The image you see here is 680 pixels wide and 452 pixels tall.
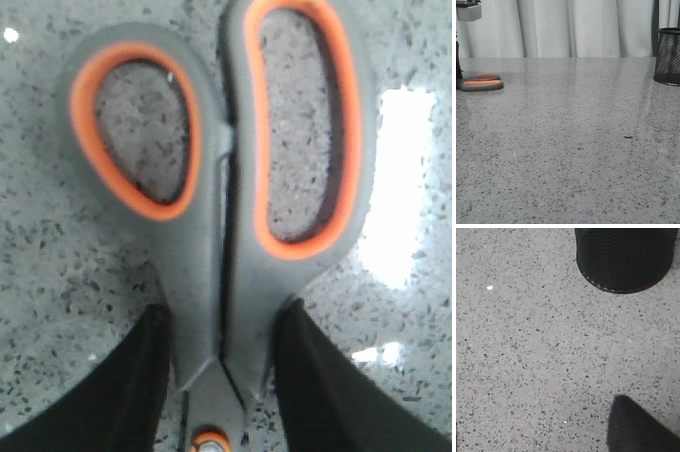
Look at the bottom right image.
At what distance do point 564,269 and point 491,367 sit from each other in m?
0.109

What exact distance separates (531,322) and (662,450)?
23.4 centimetres

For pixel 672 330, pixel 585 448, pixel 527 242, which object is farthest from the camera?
pixel 527 242

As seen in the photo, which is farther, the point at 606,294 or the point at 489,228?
the point at 489,228

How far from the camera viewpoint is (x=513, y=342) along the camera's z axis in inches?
11.94

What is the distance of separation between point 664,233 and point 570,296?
0.315 ft

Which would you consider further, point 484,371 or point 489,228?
point 489,228

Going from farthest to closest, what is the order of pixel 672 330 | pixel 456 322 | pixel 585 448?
pixel 456 322, pixel 672 330, pixel 585 448

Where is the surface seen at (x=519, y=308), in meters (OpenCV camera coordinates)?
(-0.043, -0.027, 0.315)

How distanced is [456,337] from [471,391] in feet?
0.172

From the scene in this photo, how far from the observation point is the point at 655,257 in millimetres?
277

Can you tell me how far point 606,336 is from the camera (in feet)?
0.976

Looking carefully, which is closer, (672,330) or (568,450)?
(568,450)

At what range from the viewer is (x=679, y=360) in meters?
0.284

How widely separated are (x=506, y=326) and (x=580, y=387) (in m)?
0.084

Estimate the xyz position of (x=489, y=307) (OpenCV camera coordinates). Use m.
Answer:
(-0.070, -0.029, 0.319)

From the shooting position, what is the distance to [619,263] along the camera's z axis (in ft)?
0.892

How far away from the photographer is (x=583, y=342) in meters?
0.298

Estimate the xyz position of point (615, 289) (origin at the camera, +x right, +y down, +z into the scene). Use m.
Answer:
(0.039, -0.042, 0.308)

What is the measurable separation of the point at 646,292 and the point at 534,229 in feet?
0.406

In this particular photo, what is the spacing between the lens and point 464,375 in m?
0.297

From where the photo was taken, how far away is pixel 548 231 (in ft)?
1.127

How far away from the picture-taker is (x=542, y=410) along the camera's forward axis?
28.0 centimetres
